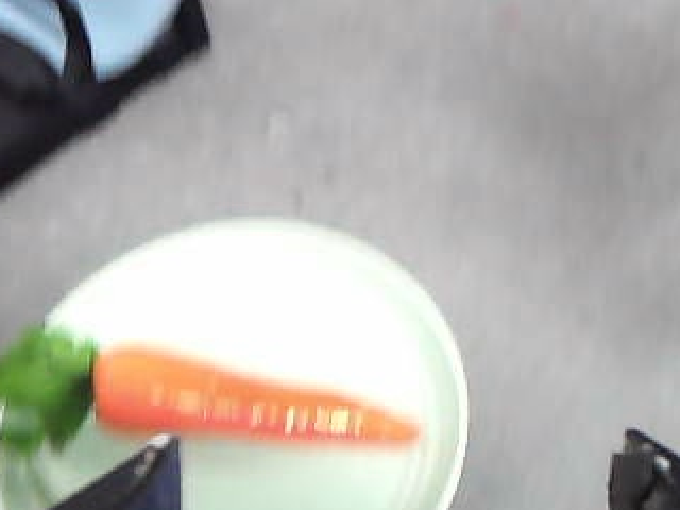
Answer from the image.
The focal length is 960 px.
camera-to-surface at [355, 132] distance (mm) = 531
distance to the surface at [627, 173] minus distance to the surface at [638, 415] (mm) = 76
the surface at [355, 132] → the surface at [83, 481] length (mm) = 229
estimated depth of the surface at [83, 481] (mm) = 434
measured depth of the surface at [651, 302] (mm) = 454
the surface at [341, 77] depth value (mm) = 555
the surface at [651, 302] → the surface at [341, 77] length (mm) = 219
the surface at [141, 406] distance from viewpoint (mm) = 428
